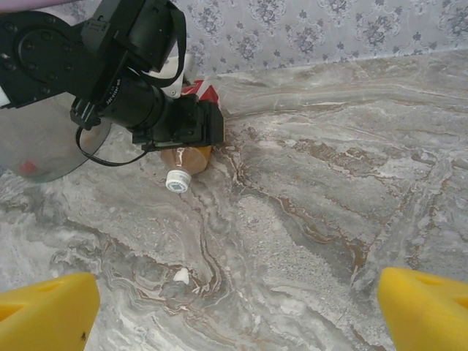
sideways offset of the bottle from fingertips (millimeters; positive means left) = 66
distance from fingertips to the white cap (millimeters) = 301
the bottle along-axis offset from the fingertips (millimeters) = 296
